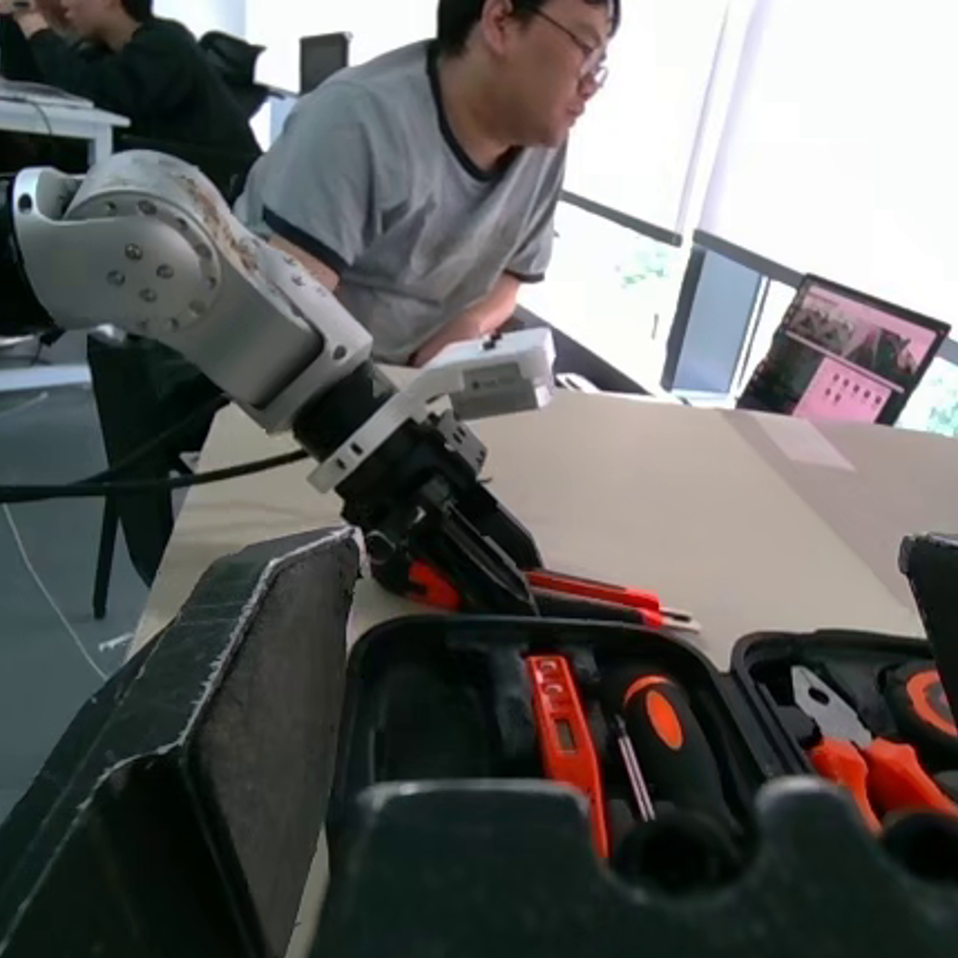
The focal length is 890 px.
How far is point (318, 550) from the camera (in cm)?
9.1
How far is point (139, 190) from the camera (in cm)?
29.9
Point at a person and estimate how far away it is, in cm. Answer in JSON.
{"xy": [443, 157], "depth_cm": 92.8}
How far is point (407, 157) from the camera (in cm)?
90.9
